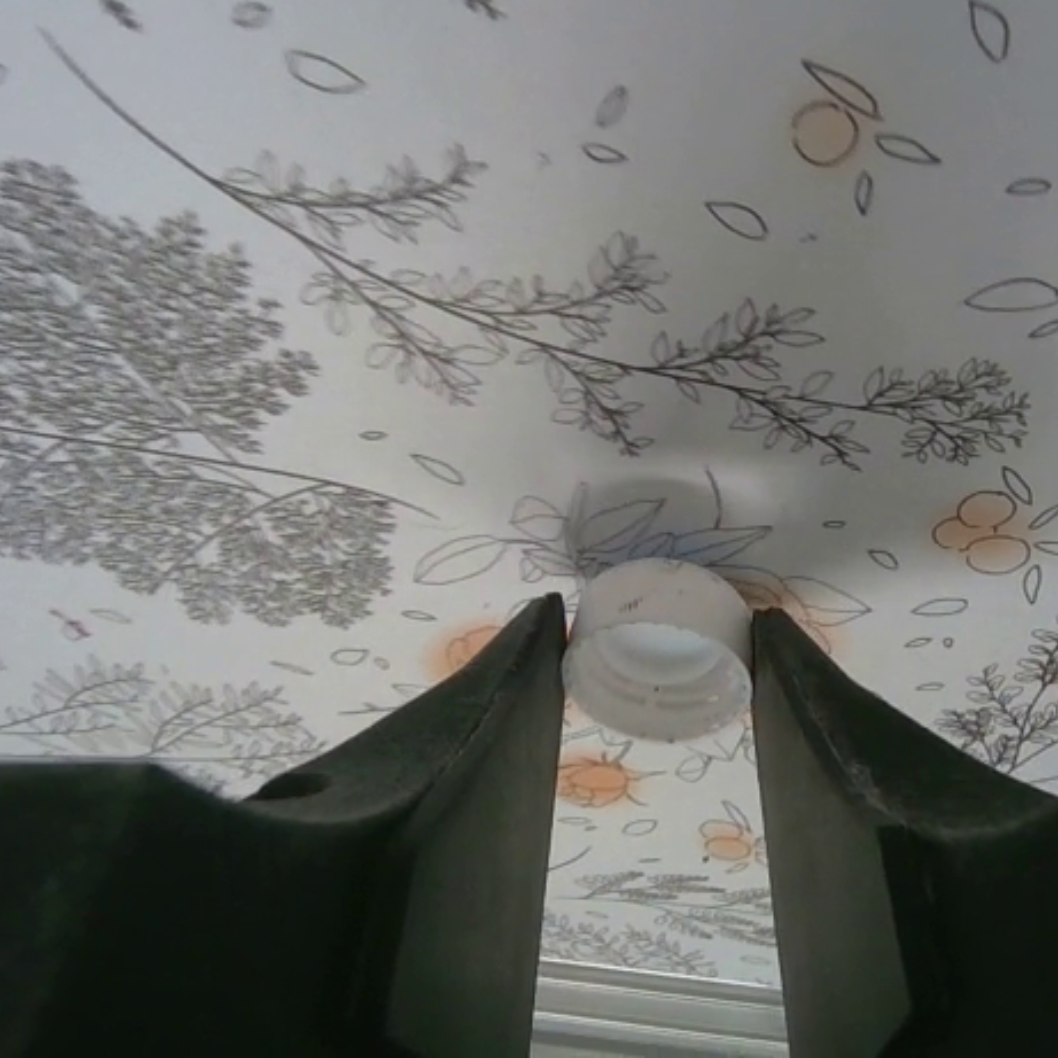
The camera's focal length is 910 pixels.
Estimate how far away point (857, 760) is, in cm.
8.2
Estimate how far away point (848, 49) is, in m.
0.097
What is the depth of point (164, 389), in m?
0.139
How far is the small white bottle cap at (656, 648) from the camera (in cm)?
15.3
